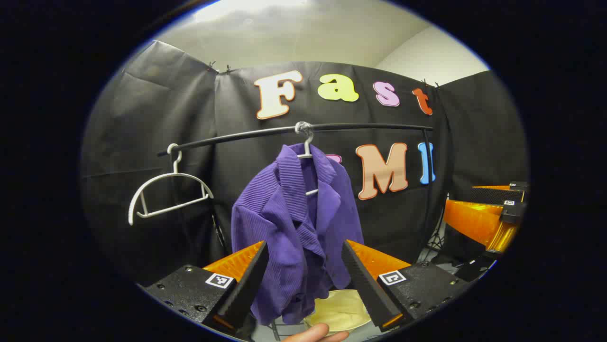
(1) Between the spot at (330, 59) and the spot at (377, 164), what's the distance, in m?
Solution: 0.832 metres
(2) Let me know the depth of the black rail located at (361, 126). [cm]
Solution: 36.1 centimetres
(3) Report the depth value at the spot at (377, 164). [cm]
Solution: 67.9 centimetres
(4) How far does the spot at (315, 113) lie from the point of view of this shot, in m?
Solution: 0.692 metres
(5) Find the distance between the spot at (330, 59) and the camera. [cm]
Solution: 72.4 centimetres
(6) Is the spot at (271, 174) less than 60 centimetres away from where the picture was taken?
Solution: yes
